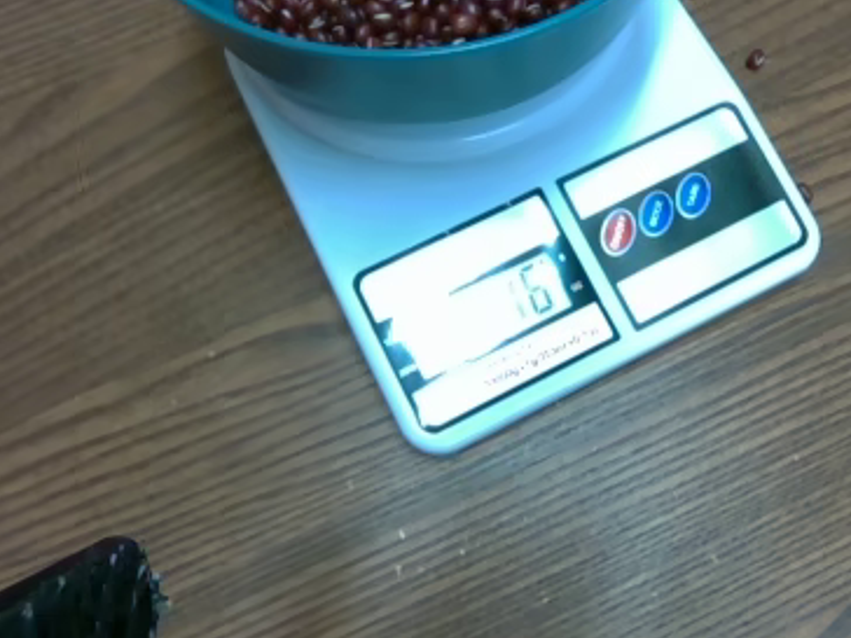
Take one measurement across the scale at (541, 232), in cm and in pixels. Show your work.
True size ≈ 15.0 cm
Edge pixels: (323, 263), (720, 64)
Apparent size = √((720 − 323)² + (263 − 64)²) = 444 px
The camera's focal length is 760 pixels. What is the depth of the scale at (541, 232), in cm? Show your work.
Distance from the camera = focal length × true size / apparent size = 760 × 15.0 / 444 = 25.7 cm
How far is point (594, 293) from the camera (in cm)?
24.3
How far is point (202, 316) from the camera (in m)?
0.257
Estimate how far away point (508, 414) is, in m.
0.234
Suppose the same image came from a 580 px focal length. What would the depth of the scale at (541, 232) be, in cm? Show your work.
Distance from the camera = focal length × true size / apparent size = 580 × 15.0 / 444 = 19.6 cm
